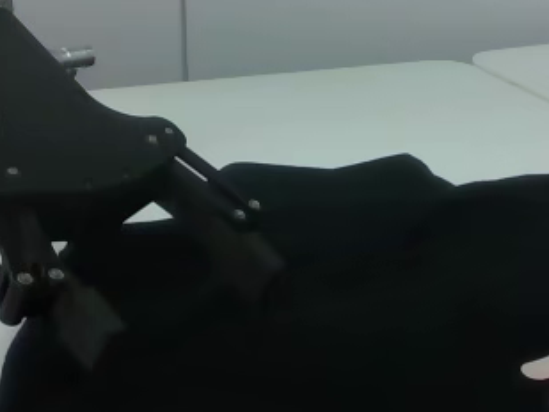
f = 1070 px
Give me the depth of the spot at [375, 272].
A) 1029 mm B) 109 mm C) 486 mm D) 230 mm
C
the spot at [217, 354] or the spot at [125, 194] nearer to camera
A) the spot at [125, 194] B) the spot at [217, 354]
A
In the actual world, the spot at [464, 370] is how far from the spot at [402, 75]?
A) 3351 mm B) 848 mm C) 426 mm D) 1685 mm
C
